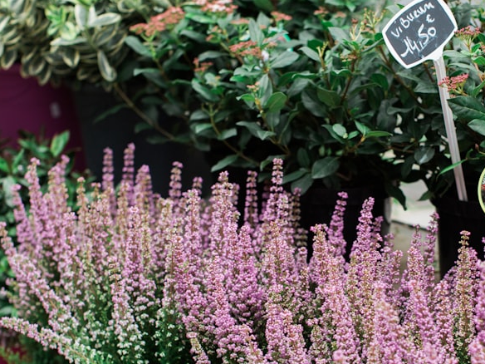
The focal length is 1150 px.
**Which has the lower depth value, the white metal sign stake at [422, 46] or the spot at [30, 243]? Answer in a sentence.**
Out of the white metal sign stake at [422, 46] and the spot at [30, 243], closest to the camera is the white metal sign stake at [422, 46].

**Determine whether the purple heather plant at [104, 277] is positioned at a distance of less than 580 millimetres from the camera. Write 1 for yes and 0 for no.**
0

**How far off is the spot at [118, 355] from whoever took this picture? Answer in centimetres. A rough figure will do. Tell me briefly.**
The depth of the spot at [118, 355] is 126 centimetres.

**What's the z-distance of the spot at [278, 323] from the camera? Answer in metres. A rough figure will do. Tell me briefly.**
The spot at [278, 323] is at a depth of 1.10 metres.

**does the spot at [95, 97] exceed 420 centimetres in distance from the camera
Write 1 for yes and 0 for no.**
0

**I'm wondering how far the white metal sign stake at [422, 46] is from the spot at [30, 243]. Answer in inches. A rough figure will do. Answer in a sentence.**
Measured in 3D, the distance from the spot at [30, 243] to the white metal sign stake at [422, 46] is 23 inches.

